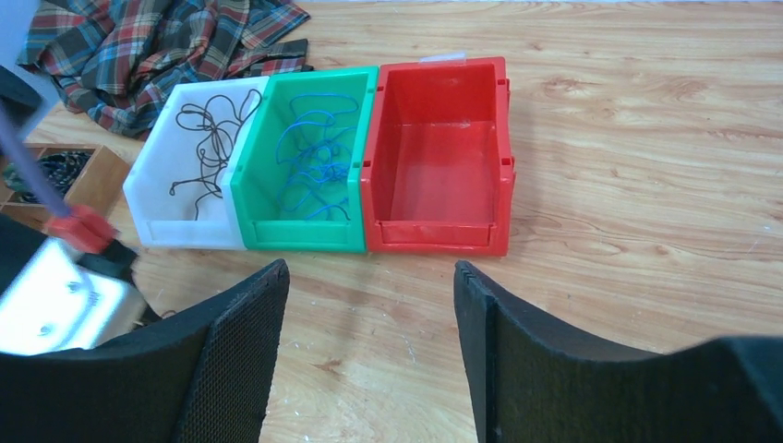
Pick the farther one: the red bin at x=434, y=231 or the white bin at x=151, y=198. the white bin
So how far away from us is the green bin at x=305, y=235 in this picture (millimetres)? 360 millimetres
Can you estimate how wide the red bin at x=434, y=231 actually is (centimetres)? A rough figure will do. 12 centimetres
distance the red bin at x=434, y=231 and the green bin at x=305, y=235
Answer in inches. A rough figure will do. 5 inches
